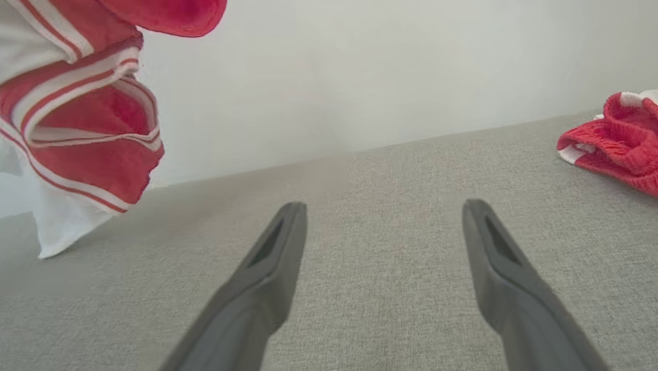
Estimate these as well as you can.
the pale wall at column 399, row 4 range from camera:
0.497 m
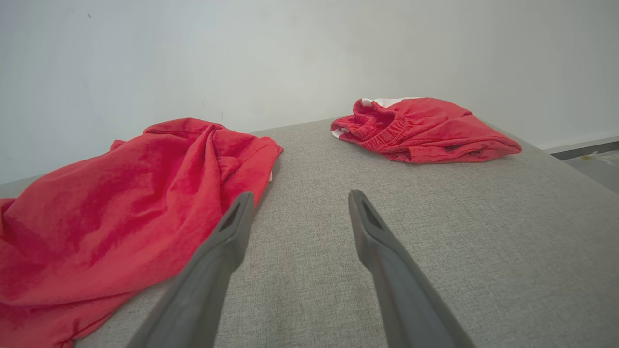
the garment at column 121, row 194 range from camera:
0.229 m
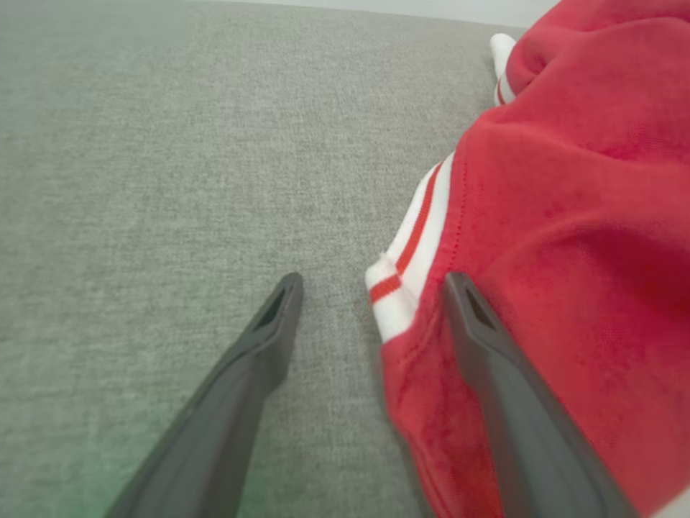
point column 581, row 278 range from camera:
0.089 m
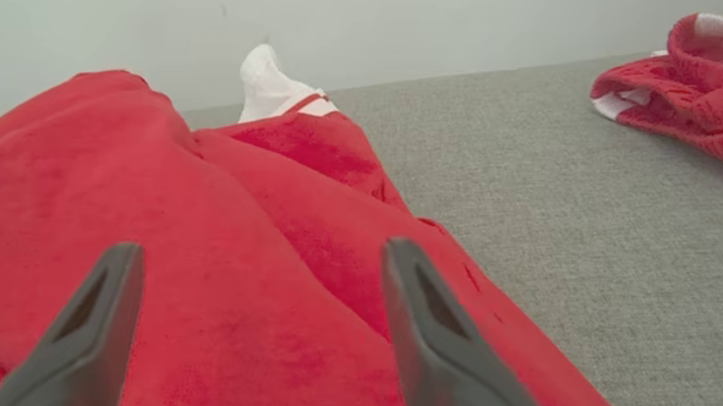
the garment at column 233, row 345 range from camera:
0.162 m
